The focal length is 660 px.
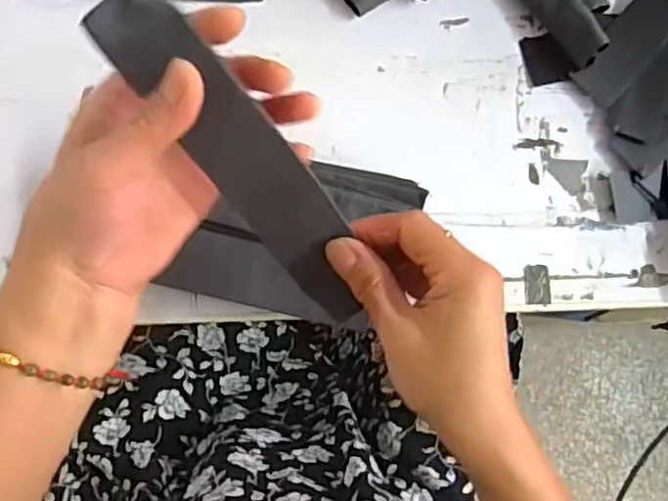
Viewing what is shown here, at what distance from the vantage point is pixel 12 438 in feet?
1.043

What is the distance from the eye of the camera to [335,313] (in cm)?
35.1

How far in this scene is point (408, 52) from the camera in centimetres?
54.9

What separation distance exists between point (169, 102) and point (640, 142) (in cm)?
43.1

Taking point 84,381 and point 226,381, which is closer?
point 84,381

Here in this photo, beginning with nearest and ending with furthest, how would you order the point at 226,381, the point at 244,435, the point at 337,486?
the point at 337,486 → the point at 244,435 → the point at 226,381

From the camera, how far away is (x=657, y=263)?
1.757 feet

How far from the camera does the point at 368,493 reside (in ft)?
1.385

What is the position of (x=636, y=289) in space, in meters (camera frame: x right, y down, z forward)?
(0.255, 0.033, 0.530)

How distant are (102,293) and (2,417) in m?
0.072

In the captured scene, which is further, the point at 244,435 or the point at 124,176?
the point at 244,435

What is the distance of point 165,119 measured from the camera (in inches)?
11.20

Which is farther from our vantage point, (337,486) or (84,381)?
(337,486)

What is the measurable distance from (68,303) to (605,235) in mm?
419

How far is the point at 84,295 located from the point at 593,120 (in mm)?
436

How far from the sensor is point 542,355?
1.313 metres

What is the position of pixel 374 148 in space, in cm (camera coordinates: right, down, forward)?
(3.4, -8.2, 53.5)

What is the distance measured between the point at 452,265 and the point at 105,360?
0.178 m

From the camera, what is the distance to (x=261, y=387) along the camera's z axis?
62.0cm

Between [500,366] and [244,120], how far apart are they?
0.555 ft

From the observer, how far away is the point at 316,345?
0.651 metres

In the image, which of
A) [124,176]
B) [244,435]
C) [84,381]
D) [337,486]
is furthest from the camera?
[244,435]

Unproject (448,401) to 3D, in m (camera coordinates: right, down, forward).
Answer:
(0.055, 0.072, 0.304)
